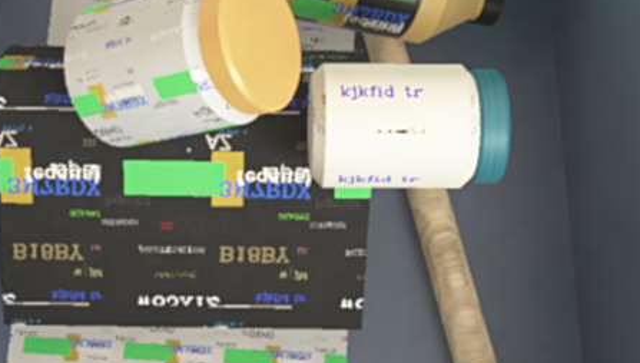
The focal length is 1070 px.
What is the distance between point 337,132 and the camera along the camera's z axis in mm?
527

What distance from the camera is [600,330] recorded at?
2.154ft

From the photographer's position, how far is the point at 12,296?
0.614 metres

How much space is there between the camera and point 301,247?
61.7 centimetres

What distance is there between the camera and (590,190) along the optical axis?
26.54 inches

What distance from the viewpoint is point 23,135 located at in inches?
22.84

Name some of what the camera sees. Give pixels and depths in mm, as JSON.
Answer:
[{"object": "jar", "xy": [182, 58], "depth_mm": 475}]
